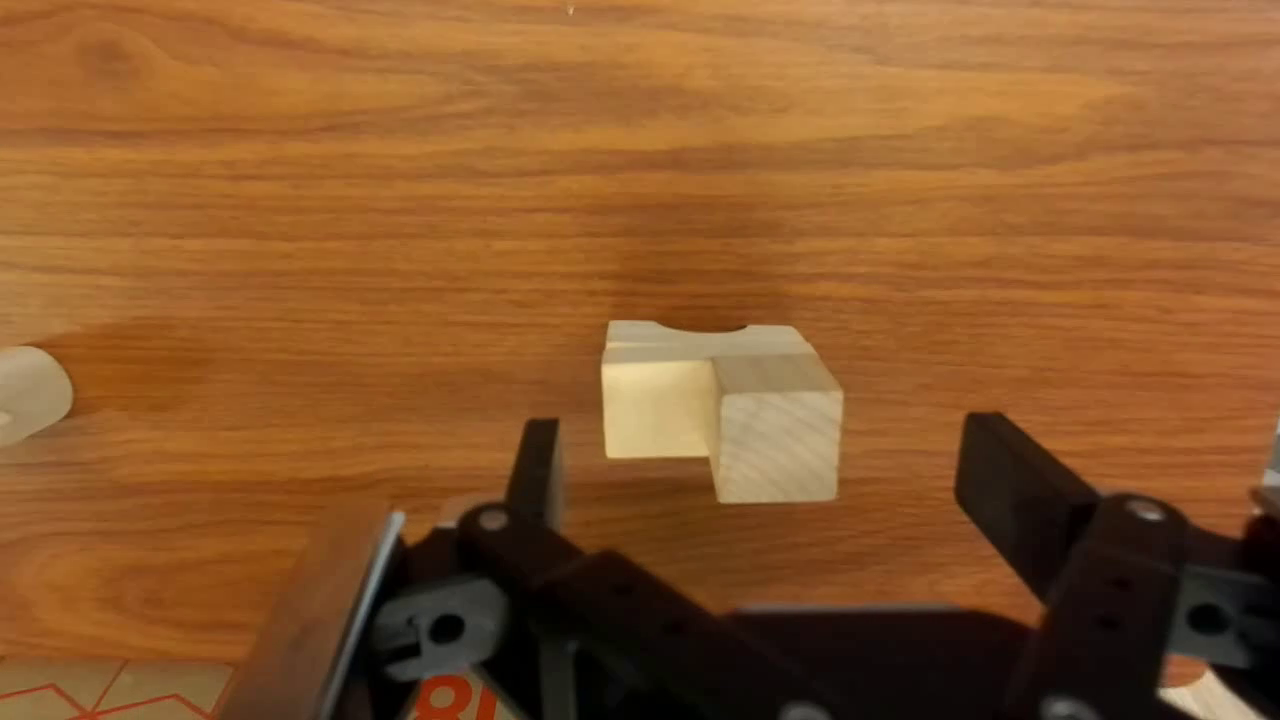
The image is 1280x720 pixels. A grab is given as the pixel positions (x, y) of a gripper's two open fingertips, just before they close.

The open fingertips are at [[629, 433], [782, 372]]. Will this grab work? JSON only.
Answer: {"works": false, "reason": "too_narrow"}

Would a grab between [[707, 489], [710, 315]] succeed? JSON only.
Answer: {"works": true}

